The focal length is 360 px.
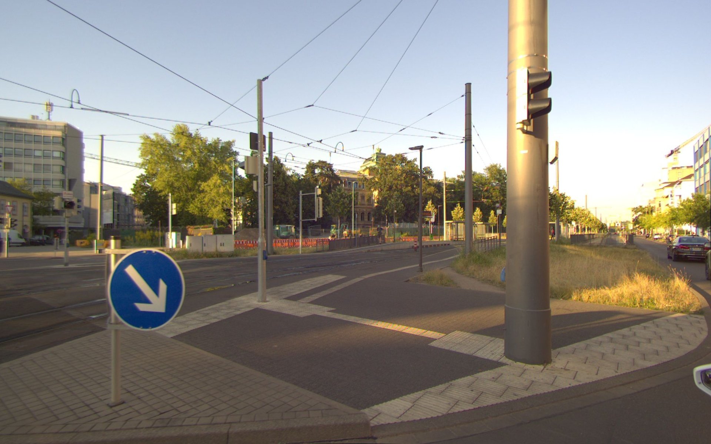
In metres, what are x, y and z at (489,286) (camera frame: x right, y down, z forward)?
(3.59, 1.62, 9.96)

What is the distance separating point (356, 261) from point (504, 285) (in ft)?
40.4

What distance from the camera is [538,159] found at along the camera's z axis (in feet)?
13.8

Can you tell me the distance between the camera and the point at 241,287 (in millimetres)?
9156

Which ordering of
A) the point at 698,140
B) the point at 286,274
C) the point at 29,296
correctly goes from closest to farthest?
the point at 29,296
the point at 286,274
the point at 698,140

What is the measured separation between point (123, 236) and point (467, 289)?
56.5 metres

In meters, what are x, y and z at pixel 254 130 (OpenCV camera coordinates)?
(-2.15, -1.90, 7.59)

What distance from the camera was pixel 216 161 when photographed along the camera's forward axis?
67.1m

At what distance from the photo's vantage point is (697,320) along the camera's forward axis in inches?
238

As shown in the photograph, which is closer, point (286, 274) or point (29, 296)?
point (29, 296)

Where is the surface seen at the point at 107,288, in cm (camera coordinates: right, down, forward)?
(-624, 153, 909)

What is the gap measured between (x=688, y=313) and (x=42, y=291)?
13.6 metres

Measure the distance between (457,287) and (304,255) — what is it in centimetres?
1291

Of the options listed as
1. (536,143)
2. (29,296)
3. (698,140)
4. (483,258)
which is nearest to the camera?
(536,143)

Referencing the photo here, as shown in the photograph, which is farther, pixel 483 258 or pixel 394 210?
pixel 394 210

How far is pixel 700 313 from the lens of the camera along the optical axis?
6505mm

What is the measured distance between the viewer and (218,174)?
2792 inches

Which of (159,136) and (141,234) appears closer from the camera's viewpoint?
(141,234)

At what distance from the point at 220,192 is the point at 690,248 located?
2458 inches

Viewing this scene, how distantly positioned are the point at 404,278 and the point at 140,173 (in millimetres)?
78557

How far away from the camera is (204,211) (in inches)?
2726

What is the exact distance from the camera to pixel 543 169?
4.29 m

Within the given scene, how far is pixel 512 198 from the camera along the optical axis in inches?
167
